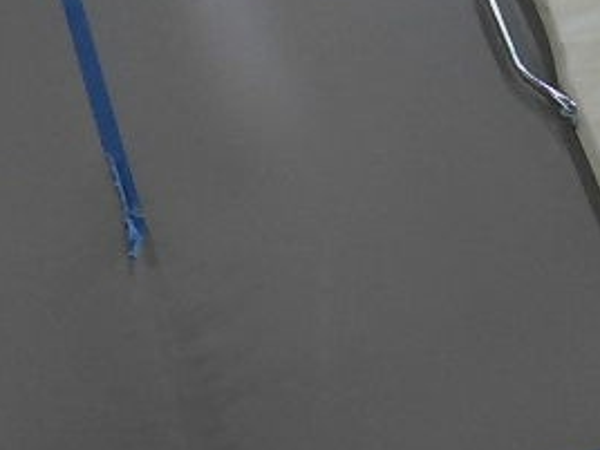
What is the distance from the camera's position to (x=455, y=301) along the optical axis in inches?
18.50

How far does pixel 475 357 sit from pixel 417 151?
0.330ft

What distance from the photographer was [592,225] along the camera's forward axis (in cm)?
47.5

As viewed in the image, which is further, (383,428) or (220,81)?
(220,81)

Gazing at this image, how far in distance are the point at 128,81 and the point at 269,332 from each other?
0.466 feet

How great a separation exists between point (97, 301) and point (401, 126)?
0.163 metres

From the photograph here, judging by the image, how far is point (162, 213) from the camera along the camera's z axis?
1.608 feet

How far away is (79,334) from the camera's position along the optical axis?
0.477 meters

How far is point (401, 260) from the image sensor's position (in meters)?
0.477

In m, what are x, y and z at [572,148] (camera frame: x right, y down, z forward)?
(0.129, -0.036, 0.486)

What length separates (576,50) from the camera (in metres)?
0.481

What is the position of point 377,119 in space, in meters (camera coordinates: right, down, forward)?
(0.037, -0.050, 0.496)

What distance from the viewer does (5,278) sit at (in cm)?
48.7

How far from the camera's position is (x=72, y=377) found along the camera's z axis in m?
0.472

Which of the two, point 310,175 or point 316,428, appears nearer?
point 316,428

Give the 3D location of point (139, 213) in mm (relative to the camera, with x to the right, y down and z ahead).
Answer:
(-75, -5, 491)

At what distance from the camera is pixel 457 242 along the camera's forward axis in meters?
0.477

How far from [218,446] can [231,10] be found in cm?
21.1

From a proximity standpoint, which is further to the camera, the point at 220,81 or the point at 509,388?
the point at 220,81

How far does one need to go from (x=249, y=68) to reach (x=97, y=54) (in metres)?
0.075

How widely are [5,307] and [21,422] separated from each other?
0.052m
